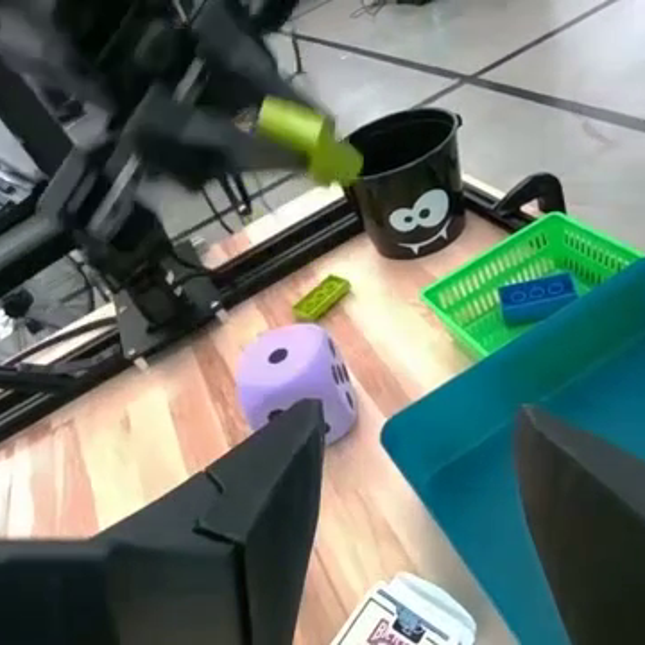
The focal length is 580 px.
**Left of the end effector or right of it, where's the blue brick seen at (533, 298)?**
Right

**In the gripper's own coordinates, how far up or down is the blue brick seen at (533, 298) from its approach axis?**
Down: 3.8 inches

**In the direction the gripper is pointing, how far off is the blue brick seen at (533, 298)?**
14.7 inches

